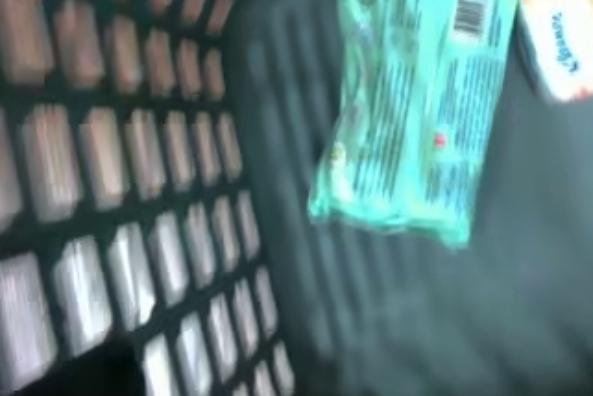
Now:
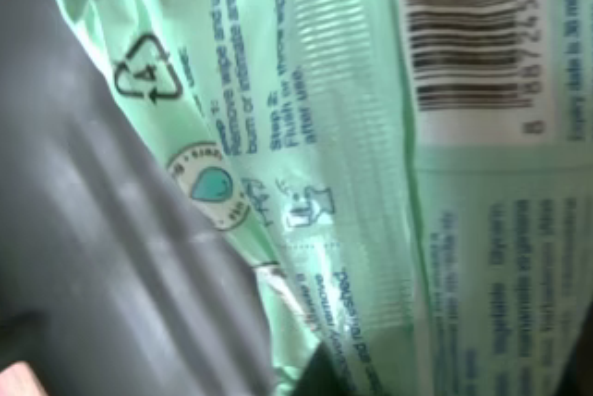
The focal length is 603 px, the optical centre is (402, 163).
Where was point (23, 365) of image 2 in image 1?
[226, 121]
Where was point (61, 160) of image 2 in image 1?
[263, 41]
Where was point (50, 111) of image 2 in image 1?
[266, 20]
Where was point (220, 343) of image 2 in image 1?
[311, 135]
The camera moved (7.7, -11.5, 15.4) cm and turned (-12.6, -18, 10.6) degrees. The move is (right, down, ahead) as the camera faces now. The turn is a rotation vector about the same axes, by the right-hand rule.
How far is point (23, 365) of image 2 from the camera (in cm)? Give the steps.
In image 1: (226, 121)
Lens distortion: small
Corrected for the turn = (226, 121) rotated by (12.6, 18, -10.6) degrees = (400, 4)
Disparity in x = 400 - 23 = 377 px
Pixels from centre = 400 - 402 = -2 px
Depth = (focal length · move right - pixels from centre · move ahead) / disparity = (603 · 7.7 - (-2) · 15.4) / 377 = (4643.1 - (-30.8)) / 377 = 4673.9 / 377 = 12.4 cm
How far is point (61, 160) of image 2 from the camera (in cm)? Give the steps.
In image 1: (263, 41)
Lens distortion: small
Corrected for the turn = (263, 41) rotated by (12.6, 18, -10.6) degrees = (418, -89)
Disparity in x = 418 - 61 = 357 px
Pixels from centre = 418 - 402 = 16 px
Depth = (focal length · move right - pixels from centre · move ahead) / disparity = (603 · 7.7 - 16 · 15.4) / 357 = (4643.1 - 246.4) / 357 = 4396.7 / 357 = 12.3 cm
